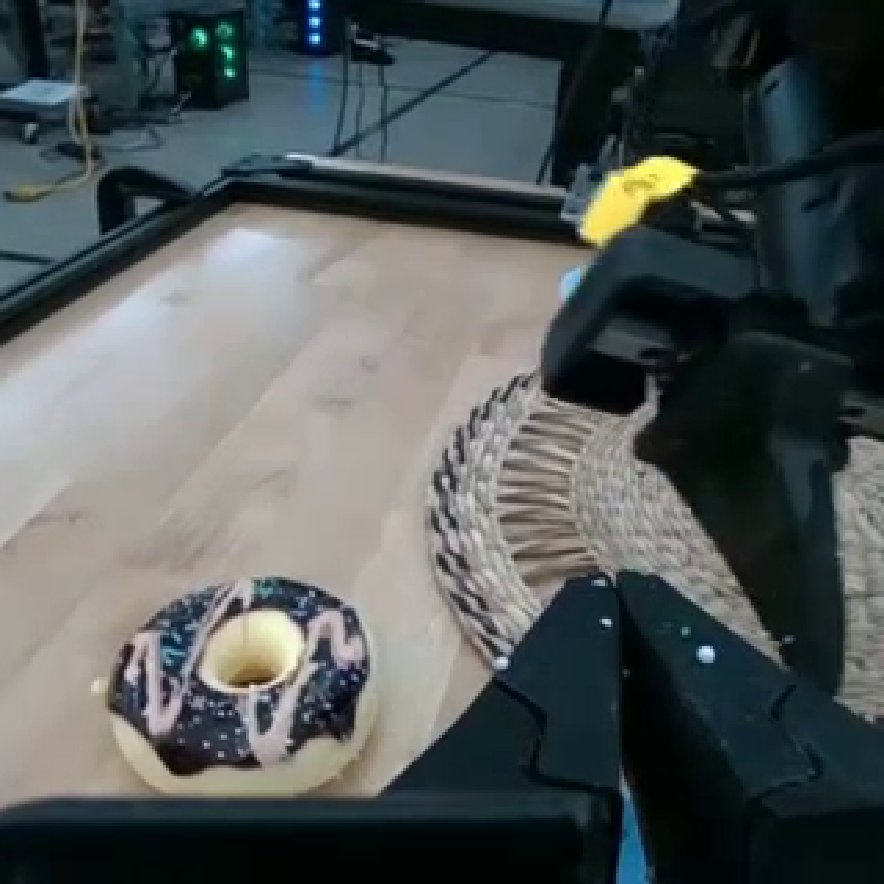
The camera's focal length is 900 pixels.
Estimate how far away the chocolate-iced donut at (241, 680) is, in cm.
26.5
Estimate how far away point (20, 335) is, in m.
0.508
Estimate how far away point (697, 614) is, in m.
0.091
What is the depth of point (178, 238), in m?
0.669
